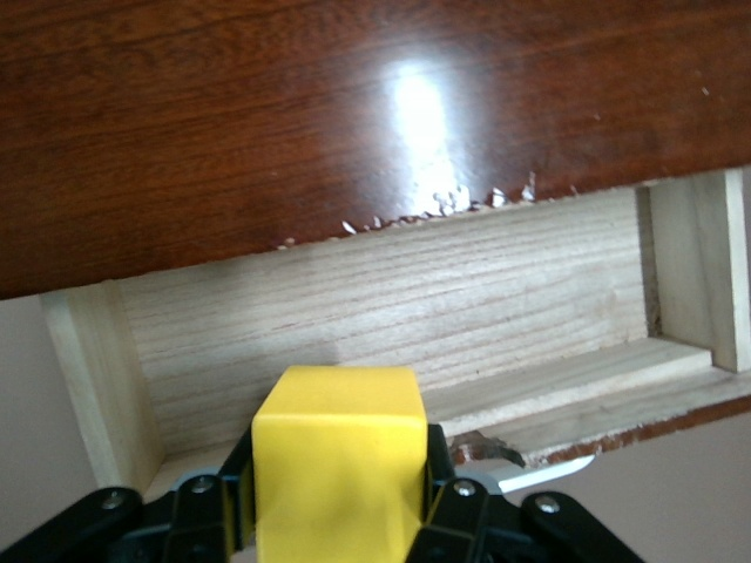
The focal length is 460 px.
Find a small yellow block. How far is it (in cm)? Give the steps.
Pixel: (340, 433)
Edge pixels: (254, 464), (424, 464)
Size in the image = 424 − 254 = 170 px
True size ≈ 4.8 cm
Depth = focal length × true size / size in the image = 460 × 4.8 / 170 = 13.0 cm
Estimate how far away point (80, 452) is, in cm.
24.1
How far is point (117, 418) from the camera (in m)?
0.204
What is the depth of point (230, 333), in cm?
24.0
